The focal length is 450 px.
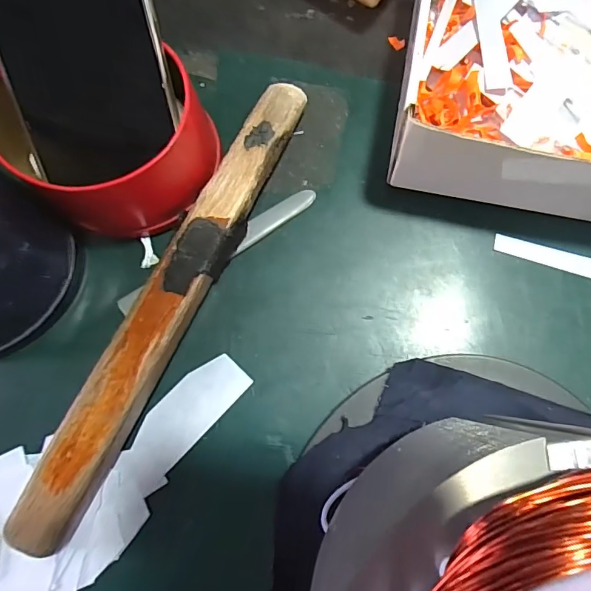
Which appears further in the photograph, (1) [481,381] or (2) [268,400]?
(2) [268,400]

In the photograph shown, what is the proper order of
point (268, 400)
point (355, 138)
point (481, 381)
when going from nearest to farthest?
point (481, 381), point (268, 400), point (355, 138)

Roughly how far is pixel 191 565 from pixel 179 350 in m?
0.108

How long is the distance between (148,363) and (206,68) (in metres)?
0.203

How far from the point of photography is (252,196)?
275 millimetres

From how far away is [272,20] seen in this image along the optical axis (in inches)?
12.81

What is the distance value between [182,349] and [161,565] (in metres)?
0.107

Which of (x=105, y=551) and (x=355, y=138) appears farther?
(x=355, y=138)

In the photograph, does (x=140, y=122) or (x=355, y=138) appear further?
(x=355, y=138)

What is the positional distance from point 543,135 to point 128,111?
23.9 cm

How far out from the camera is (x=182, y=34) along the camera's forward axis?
1.056 ft

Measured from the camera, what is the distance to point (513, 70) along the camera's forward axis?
0.775 feet

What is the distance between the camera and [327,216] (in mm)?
285

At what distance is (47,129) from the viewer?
264 millimetres

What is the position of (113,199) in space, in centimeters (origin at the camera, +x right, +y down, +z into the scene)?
(-10.0, -5.7, 27.2)

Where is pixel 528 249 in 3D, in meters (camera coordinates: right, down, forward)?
(0.152, -0.030, 0.267)

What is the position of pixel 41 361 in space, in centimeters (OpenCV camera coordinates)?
(-13.9, 3.4, 28.8)

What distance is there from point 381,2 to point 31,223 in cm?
28.1

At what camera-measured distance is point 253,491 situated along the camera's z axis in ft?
0.861

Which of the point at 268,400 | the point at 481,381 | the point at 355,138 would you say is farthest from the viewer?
the point at 355,138

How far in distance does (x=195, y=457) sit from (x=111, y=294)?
10.7 centimetres

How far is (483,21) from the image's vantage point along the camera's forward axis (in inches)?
9.70

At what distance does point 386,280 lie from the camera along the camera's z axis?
0.274m
